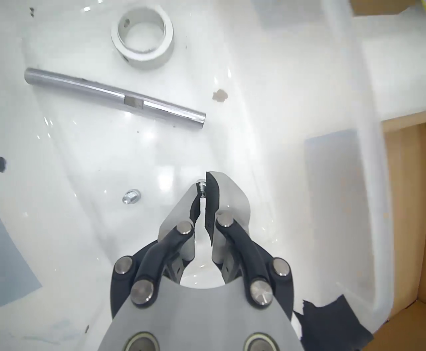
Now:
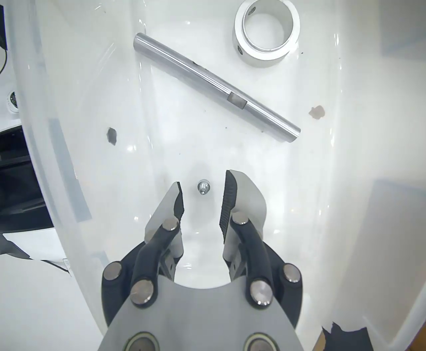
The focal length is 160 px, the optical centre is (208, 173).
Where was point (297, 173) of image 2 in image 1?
[223, 156]
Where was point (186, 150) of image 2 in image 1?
[103, 164]
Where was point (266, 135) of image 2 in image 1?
[179, 128]
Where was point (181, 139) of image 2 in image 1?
[95, 155]
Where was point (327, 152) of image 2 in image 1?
[243, 128]
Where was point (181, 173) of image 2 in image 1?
[105, 190]
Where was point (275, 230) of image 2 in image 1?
hidden
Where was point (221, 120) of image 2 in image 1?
[130, 125]
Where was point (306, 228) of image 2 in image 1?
[253, 209]
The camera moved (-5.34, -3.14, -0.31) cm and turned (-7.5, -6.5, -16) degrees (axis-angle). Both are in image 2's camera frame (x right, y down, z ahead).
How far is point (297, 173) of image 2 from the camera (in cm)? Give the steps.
Same point in image 1: (223, 156)
Lens distortion: small
With the camera's turn undone = (223, 156) rotated by (7.5, 6.5, 16) degrees = (249, 142)
Disparity in x = 249 - 297 = -48 px
Pixels from centre = 249 - 208 = 41 px
Depth = (focal length · move right - pixels from centre · move ahead) / disparity = (160 · (-5.34) - 41 · (-0.31)) / (-48) = (-854.4 - (-12.71)) / (-48) = -841.69 / (-48) = 17.5 cm
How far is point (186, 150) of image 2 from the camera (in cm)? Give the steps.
Same point in image 1: (103, 164)
Lens distortion: small
With the camera's turn undone = (103, 164) rotated by (7.5, 6.5, 16) degrees = (134, 119)
Disparity in x = 134 - 186 = -52 px
Pixels from centre = 134 - 208 = -74 px
Depth = (focal length · move right - pixels from centre · move ahead) / disparity = (160 · (-5.34) - (-74) · (-0.31)) / (-52) = (-854.4 - 22.94) / (-52) = -877.34 / (-52) = 16.9 cm
